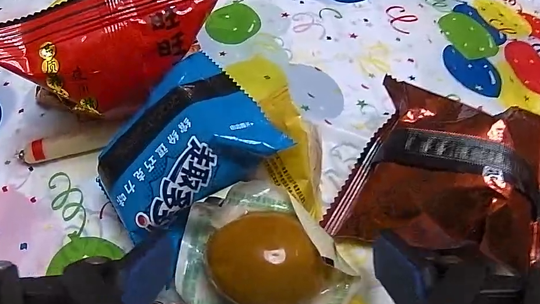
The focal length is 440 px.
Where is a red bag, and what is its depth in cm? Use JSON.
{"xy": [101, 48], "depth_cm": 17.3}
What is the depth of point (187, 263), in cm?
16.1
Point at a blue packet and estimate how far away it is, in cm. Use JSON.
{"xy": [198, 137], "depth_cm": 15.6}
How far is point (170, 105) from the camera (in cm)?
16.9
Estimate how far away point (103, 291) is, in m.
0.09
